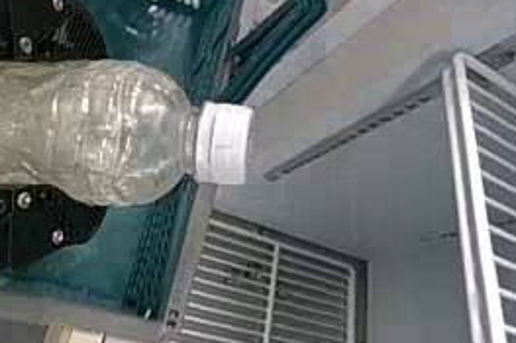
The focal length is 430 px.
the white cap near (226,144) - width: 0.017m
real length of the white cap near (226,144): 0.028m
